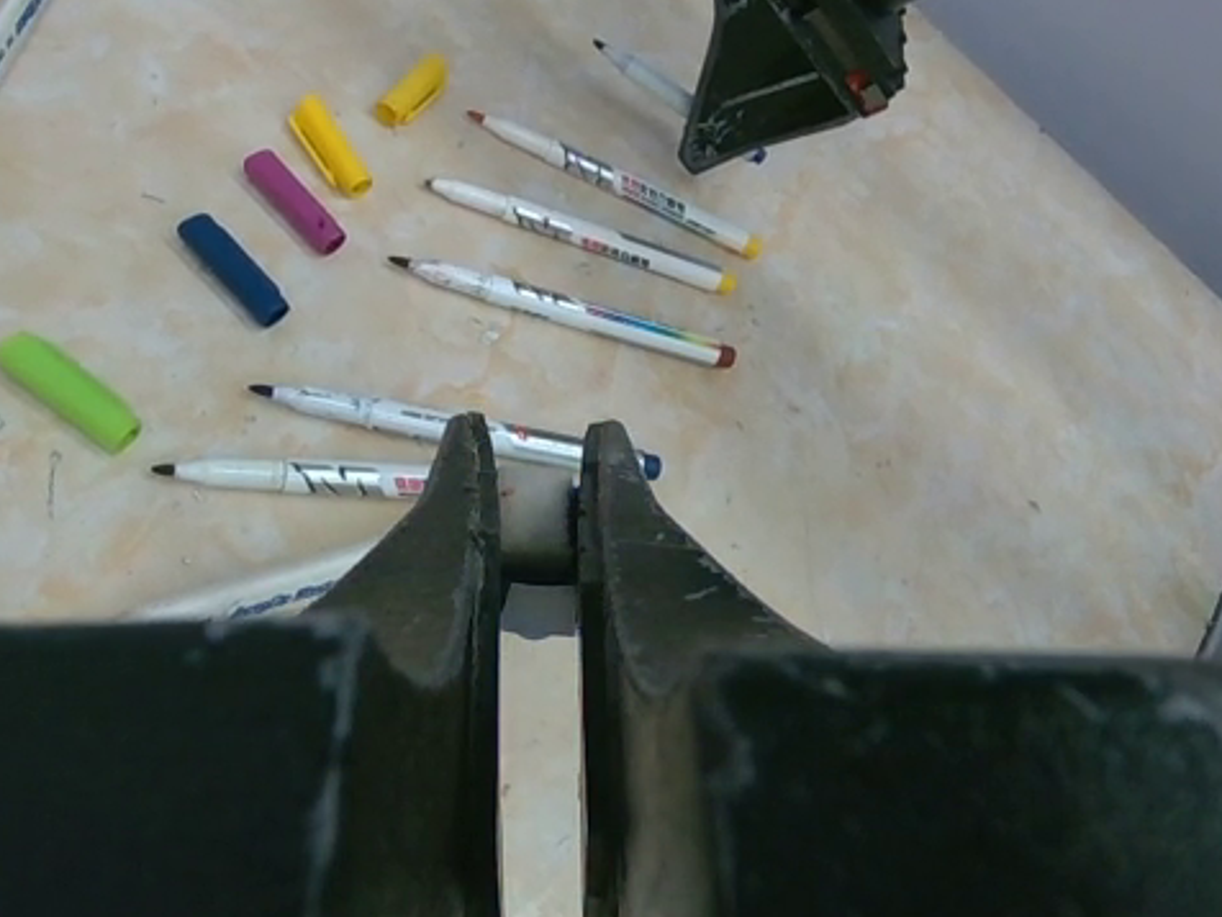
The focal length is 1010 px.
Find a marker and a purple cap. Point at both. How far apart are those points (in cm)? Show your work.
Marker: pixel (489, 288), depth ~ 35.3 cm
Purple cap: pixel (265, 173), depth ~ 33.9 cm
Gap across the image ~ 8.4 cm
Depth gap = 35.3 - 33.9 = 1.4 cm
Straight-line distance = sqrt(gap across the image**2 + depth gap**2) = sqrt(8.4**2 + 1.4**2) = 8.5 cm
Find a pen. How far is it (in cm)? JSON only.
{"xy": [614, 181], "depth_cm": 41.5}
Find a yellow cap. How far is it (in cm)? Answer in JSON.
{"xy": [311, 122], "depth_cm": 36.1}
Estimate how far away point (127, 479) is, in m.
0.270
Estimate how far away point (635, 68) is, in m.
0.477
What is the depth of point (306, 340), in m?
0.319
